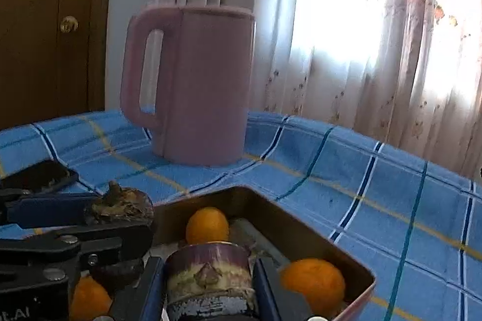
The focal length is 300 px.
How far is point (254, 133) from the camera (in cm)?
48.3
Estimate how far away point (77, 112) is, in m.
1.006
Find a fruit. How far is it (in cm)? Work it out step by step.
Pixel: (208, 225)
Edge pixels: (186, 227), (228, 223)
Apparent span = √((228 - 186)² + (227 - 223)²) = 42 px
True span ≈ 3.3 cm
Distance from the camera = focal length × true span / apparent span = 300 × 3.3 / 42 = 23.6 cm
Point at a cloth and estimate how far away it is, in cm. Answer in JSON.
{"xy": [457, 245], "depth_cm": 26.6}
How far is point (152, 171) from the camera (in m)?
0.374
